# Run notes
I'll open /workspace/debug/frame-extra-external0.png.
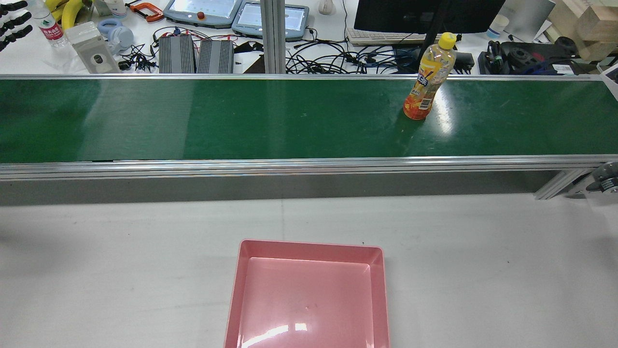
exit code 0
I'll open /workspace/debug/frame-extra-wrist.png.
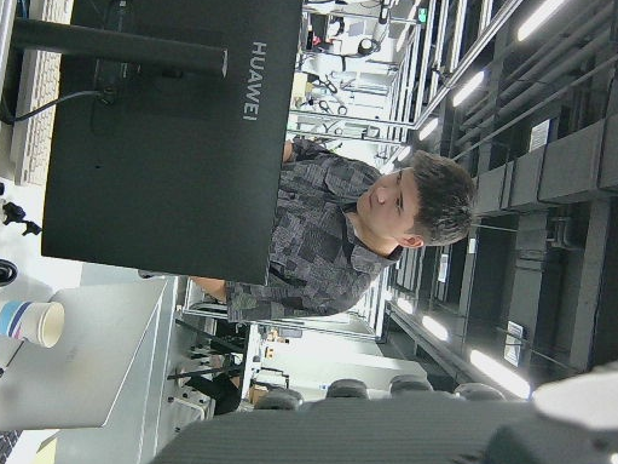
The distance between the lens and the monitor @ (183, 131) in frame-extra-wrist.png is 75.8 centimeters.
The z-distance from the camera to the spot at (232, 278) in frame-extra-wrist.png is 76.4 centimeters.
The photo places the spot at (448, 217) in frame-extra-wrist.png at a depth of 102.1 centimeters.
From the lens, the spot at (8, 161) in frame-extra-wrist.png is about 78.4 centimeters away.
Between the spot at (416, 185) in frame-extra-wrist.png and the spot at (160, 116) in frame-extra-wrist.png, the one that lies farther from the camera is the spot at (416, 185) in frame-extra-wrist.png.
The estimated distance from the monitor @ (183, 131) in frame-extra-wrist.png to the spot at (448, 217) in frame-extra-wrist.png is 50.8 centimeters.
